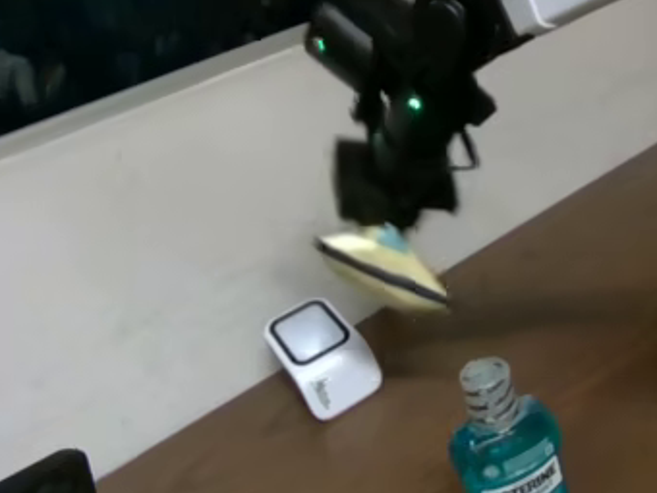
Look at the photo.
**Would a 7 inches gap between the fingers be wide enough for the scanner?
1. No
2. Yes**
2. Yes

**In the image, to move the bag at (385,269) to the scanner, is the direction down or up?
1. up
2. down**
2. down

